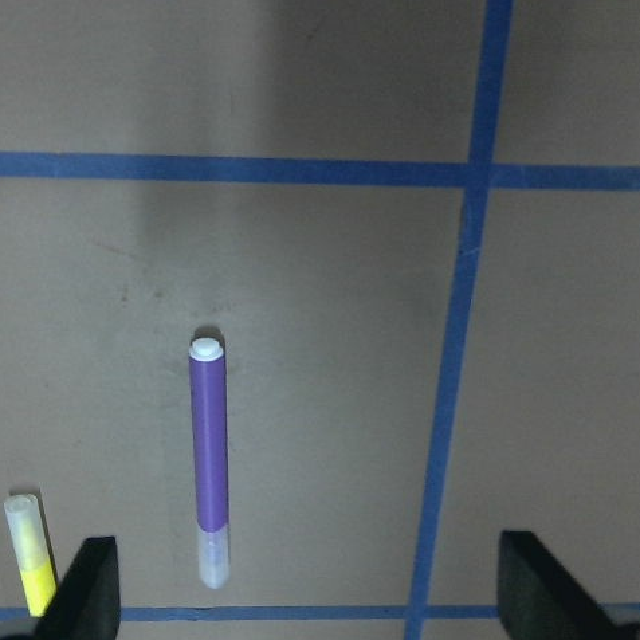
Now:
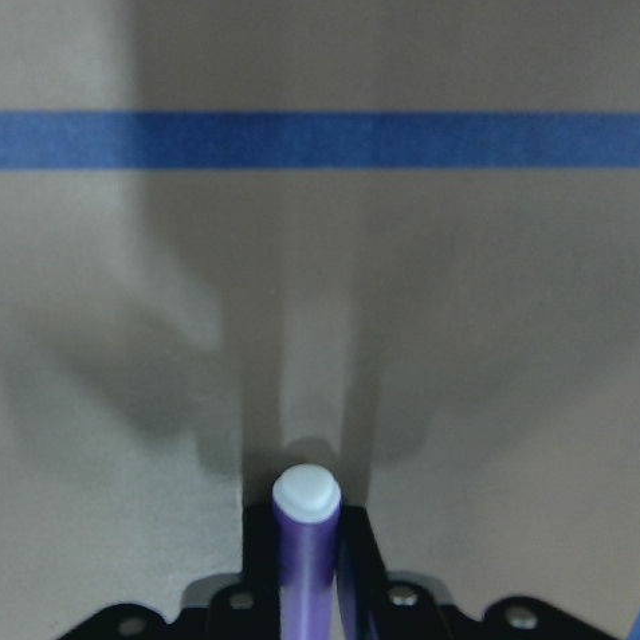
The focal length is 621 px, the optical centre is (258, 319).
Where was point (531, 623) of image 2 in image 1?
on the gripper
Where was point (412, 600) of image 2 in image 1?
on the gripper
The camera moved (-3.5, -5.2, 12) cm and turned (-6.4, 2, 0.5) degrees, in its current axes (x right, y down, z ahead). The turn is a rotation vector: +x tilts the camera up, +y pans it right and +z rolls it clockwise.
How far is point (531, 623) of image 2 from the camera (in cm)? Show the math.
Same point in image 1: it moves with the camera, so can't triangulate
Depth by eye ≈ 10.3 cm
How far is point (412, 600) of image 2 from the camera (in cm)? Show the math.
Same point in image 1: it moves with the camera, so can't triangulate
Depth by eye ≈ 11.2 cm
